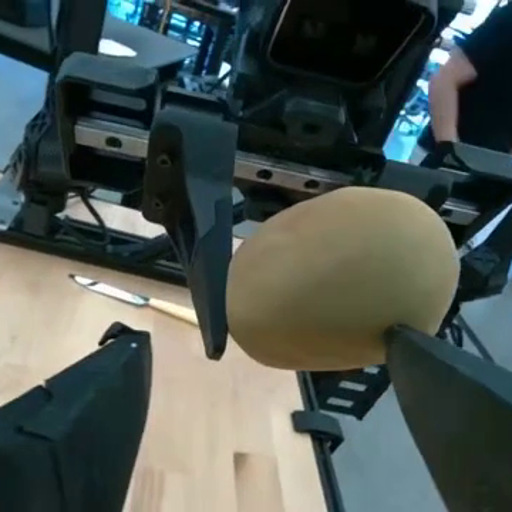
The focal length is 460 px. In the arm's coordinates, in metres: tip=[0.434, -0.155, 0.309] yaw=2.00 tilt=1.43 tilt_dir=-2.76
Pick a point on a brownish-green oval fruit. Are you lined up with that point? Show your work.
Brownish-green oval fruit: at (344, 269)
Going straight down, the gripper lands at: (269, 341)
Error right in the picture ≈ 0.009 m
Error up in the picture ≈ 0.003 m
Picture right, in the arm's axes = (cos(yaw), sin(yaw)) = (cos(2.00), sin(2.00)) = (-0.416, 0.909)
Picture up, in the arm's axes = (-sin(yaw), cos(yaw)) = (-0.909, -0.416)
Move = error right × picture right + error up × picture up = 0.009 × (-0.416, 0.909) + 0.003 × (-0.909, -0.416) = (-0.006, 0.007) m
New position = tip + move = (0.434, -0.155) + (-0.006, 0.007) = (0.428, -0.148) m
Distance to move = √((-0.006)² + 0.007²) = 0.009 m
Lined up (within 0.02 m)? 0.009 < 0.02, so yes
